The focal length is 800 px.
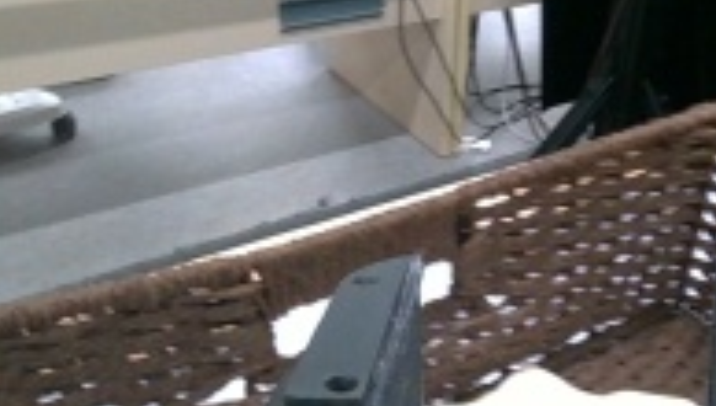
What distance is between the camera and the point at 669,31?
1.532 m

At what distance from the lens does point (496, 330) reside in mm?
347

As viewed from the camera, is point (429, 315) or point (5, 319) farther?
point (429, 315)

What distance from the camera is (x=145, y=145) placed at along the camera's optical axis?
1967mm

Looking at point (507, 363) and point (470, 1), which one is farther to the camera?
point (470, 1)

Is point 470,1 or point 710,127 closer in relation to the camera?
point 710,127

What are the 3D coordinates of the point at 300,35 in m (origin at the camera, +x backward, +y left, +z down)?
(-1.606, 0.100, -0.318)

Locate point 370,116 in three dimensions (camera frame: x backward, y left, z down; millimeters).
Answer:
(-2080, -42, -216)

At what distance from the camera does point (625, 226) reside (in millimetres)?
362

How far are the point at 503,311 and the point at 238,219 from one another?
1374 mm

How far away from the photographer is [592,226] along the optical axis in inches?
13.82

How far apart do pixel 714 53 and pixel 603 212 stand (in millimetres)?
1416

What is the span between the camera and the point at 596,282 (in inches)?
14.45

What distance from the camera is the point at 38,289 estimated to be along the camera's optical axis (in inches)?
59.46

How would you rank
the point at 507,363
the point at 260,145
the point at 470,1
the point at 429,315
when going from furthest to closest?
the point at 260,145
the point at 470,1
the point at 507,363
the point at 429,315

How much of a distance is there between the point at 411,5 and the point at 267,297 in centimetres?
146.6

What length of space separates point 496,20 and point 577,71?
0.291 meters

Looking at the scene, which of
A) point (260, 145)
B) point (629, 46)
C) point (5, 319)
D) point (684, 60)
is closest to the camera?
point (5, 319)

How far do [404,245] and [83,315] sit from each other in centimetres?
11.3

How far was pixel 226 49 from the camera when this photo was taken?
61.23 inches

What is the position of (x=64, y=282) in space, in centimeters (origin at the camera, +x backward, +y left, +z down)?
(-152.9, 51.7, 14.7)

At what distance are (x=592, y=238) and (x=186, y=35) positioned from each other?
1.261 metres

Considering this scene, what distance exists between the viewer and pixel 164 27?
4.875 ft
